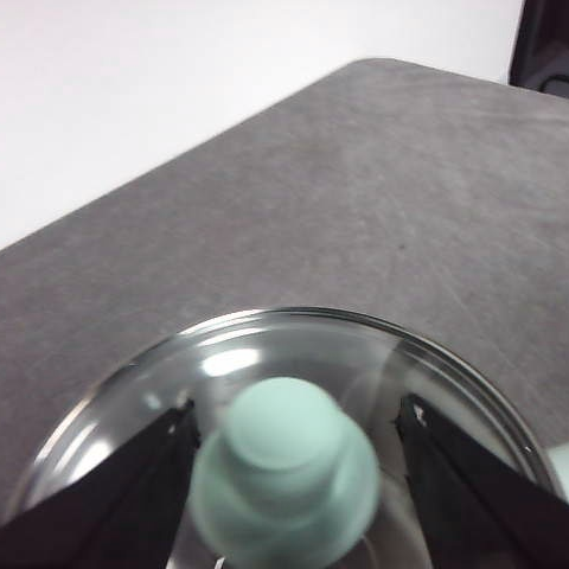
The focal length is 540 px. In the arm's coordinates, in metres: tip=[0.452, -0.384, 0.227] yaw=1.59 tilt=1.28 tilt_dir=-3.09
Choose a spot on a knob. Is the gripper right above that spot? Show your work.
Knob: pixel (285, 475)
Spot straight below the gripper: (300, 401)
Gap right in the picture ≈ -0.004 m
Gap up in the picture ≈ -0.017 m
Picture right, in the arm's axes = (cos(yaw), sin(yaw)) = (cos(1.59), sin(1.59)) = (-0.019, 1.000)
Picture up, in the arm's axes = (-sin(yaw), cos(yaw)) = (-1.000, -0.019)
Move = gap right · picture right + gap up · picture up = -0.004 · (-0.019, 1.000) + (-0.017) · (-1.000, -0.019) = (0.017, -0.004) m
Goal = tip + move = (0.452, -0.384) + (0.017, -0.004) = (0.469, -0.388) m
Distance to move = √(0.017² + (-0.004)²) = 0.017 m
Lined up (within 0.02 m)? 0.017 < 0.02, so yes
